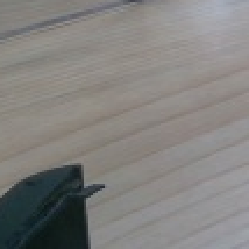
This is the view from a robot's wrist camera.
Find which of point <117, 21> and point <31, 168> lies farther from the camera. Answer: Point <117, 21>.
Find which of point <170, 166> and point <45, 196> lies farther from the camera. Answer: Point <170, 166>.
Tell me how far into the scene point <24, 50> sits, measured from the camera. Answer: 20.6 centimeters.
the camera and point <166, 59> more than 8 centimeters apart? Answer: Yes.
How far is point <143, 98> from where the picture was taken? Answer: 18.6 centimeters.
